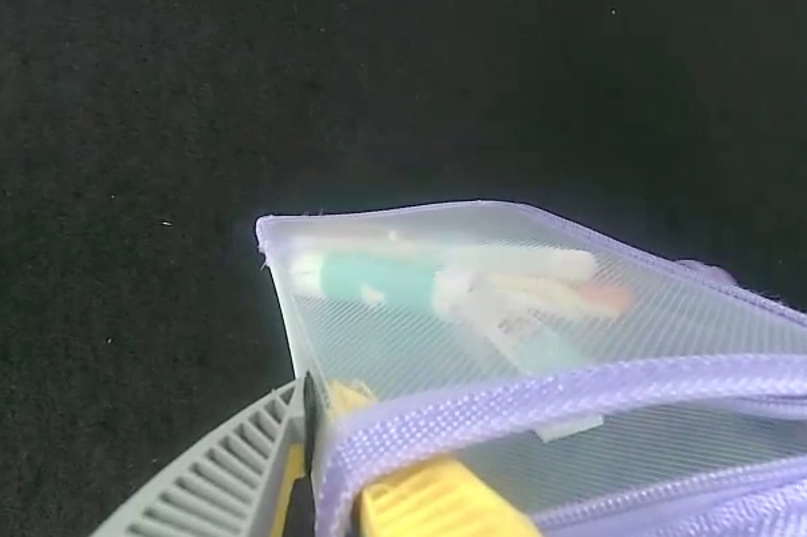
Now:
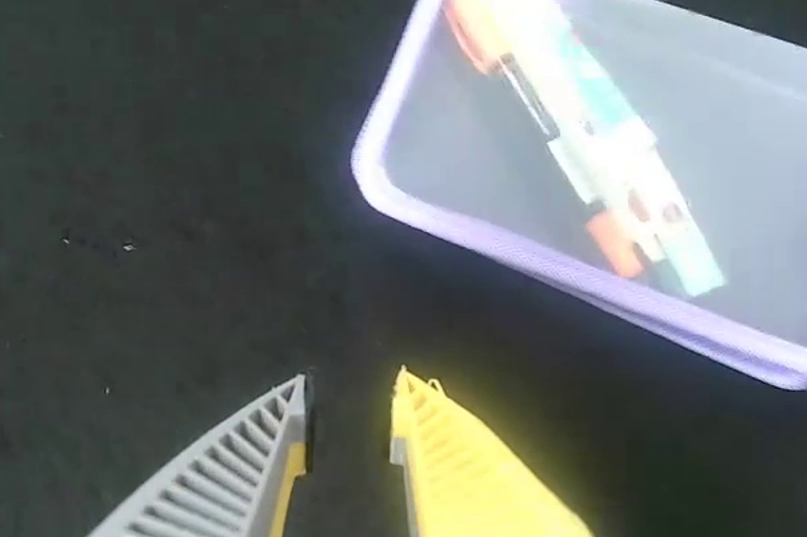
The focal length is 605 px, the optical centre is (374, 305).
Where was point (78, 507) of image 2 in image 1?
[57, 426]
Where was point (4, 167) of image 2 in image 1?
[69, 96]
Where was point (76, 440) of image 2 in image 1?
[71, 371]
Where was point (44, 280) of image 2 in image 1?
[80, 220]
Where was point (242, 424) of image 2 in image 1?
on the gripper
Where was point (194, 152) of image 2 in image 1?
[249, 154]
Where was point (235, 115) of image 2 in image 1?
[297, 133]
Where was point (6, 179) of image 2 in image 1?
[68, 108]
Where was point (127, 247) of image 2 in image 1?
[164, 218]
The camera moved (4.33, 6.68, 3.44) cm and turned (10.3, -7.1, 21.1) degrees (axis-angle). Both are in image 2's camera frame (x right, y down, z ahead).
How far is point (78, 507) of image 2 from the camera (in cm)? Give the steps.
Same point in image 1: (57, 426)
Lens distortion: small
Without the rotation = (57, 426) rotated by (-10.3, 7.1, -21.1) degrees = (212, 630)
Disparity in x = 212 − 78 = 134 px
Pixels from centre = 212 − 374 = -162 px
Depth = (focal length × move right − pixels from centre × move ahead) ÷ disparity = (605 × 4.33 − (-162) × 3.44) ÷ 134 = (2619.65 − (-557.28)) ÷ 134 = 3176.93 ÷ 134 = 23.7 cm
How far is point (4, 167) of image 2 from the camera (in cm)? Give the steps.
Same point in image 1: (69, 96)
Lens distortion: small
Without the rotation = (69, 96) rotated by (-10.3, 7.1, -21.1) degrees = (133, 316)
Disparity in y = 316 − 167 = 149 px
Pixels from centre = 316 − 305 = 11 px
Depth = (focal length × move down − pixels from centre × move ahead) ÷ disparity = (605 × 6.68 − 11 × 3.44) ÷ 149 = (4041.4 − 37.84) ÷ 149 = 4003.56 ÷ 149 = 26.9 cm
